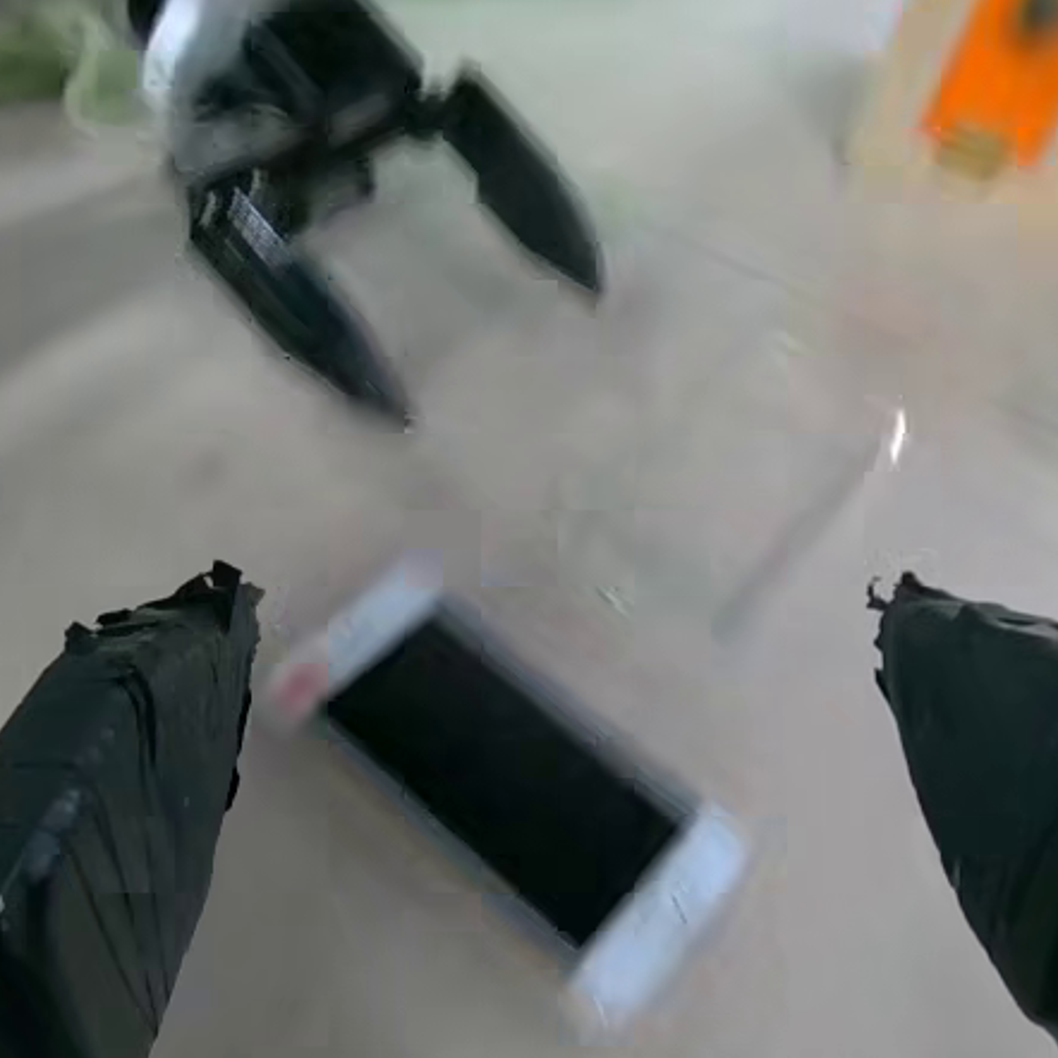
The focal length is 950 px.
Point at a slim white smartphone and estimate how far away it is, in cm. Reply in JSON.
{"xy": [611, 858], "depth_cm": 21.4}
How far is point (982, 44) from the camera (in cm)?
36.3
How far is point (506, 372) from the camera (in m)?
0.311
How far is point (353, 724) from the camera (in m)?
0.231
